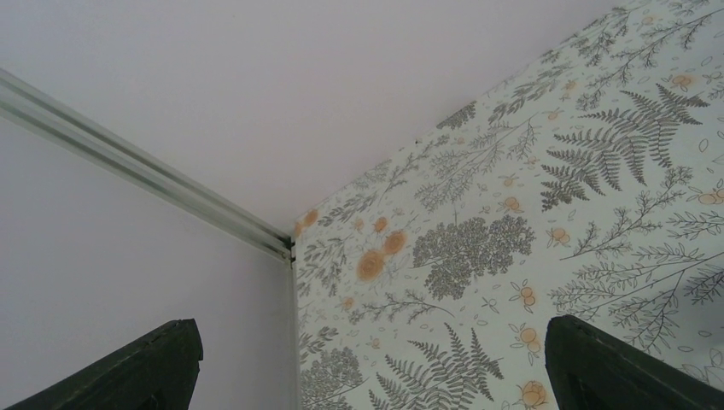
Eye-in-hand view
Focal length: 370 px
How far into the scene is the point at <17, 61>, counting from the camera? Approximately 36.5 centimeters
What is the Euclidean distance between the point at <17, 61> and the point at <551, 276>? Approximately 55.0 centimeters
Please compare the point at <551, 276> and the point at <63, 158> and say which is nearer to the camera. The point at <551, 276>
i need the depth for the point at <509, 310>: Approximately 32.6 centimeters
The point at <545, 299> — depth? Approximately 31.2 centimeters
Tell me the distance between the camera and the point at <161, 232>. Approximately 44.7 centimeters
